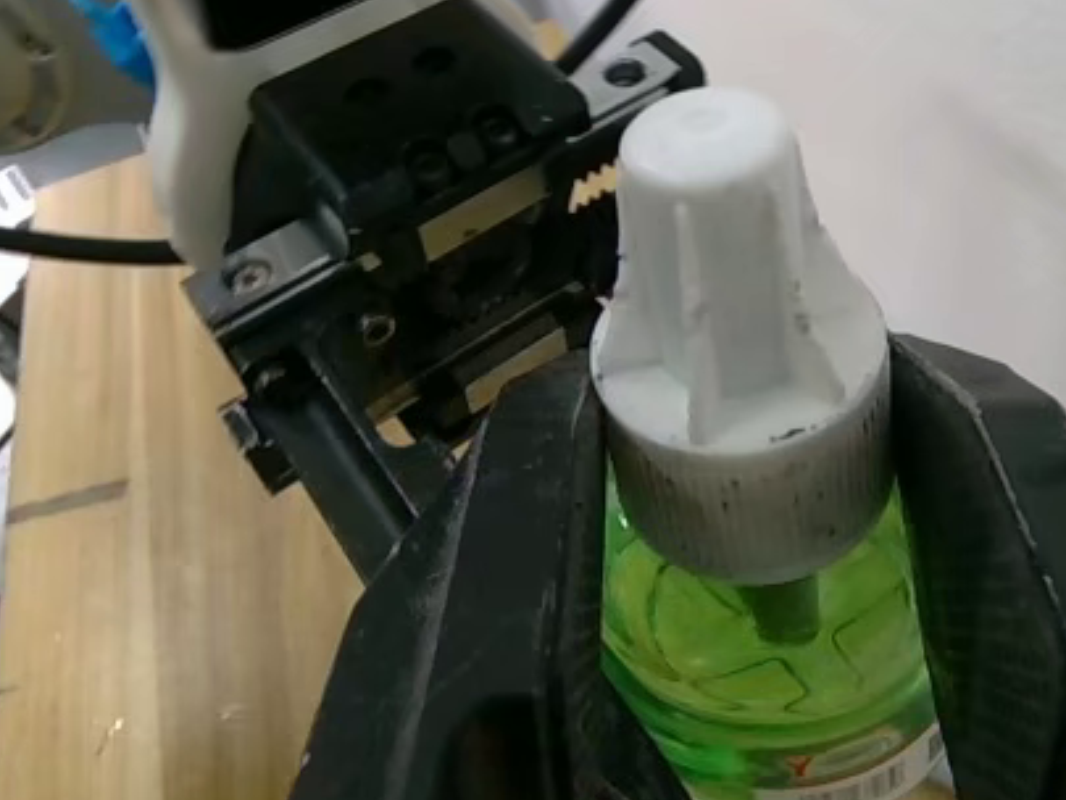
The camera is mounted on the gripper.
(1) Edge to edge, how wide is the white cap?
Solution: The white cap: about 2.5 centimeters.
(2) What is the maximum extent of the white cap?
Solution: My estimate is 4.3 centimeters.
